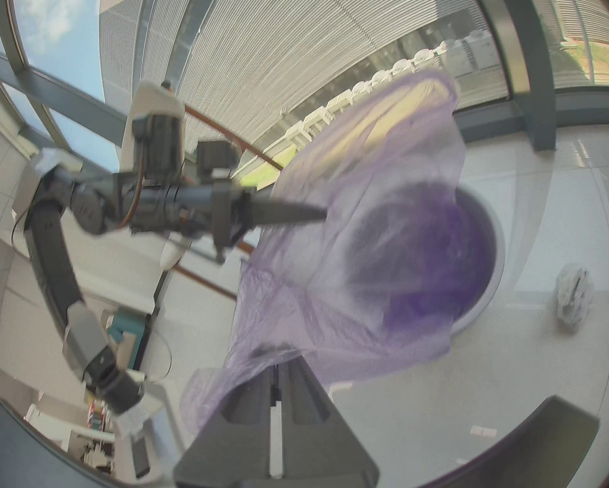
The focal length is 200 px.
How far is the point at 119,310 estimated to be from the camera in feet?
7.101

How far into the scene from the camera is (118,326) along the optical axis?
1956 millimetres

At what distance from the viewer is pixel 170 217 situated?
0.547ft

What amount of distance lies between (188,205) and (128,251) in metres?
3.311

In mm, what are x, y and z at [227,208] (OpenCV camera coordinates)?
(-59, -27, 147)

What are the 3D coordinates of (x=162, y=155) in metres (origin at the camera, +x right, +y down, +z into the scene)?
(-0.143, -0.091, 0.163)

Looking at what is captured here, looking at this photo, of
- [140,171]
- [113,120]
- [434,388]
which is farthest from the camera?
[113,120]

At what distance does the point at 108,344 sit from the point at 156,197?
0.322m

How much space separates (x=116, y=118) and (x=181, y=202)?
4.273ft

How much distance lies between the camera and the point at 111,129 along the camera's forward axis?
2.405ft

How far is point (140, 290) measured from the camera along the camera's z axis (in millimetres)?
2411

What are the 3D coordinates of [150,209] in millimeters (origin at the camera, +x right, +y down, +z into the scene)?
(-152, -35, 164)

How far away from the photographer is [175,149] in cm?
17.1

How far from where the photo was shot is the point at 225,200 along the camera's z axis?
0.144m

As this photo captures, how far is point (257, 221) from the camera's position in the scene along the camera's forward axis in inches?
7.19

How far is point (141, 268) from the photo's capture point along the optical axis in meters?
2.443

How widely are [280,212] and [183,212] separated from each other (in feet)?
0.302

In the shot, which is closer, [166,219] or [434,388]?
[166,219]

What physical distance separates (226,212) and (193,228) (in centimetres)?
5.2

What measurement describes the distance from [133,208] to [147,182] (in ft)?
0.104

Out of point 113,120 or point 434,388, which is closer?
point 434,388

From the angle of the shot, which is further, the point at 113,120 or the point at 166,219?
the point at 113,120

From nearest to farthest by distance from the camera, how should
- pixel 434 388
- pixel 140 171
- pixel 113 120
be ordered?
pixel 140 171 < pixel 434 388 < pixel 113 120
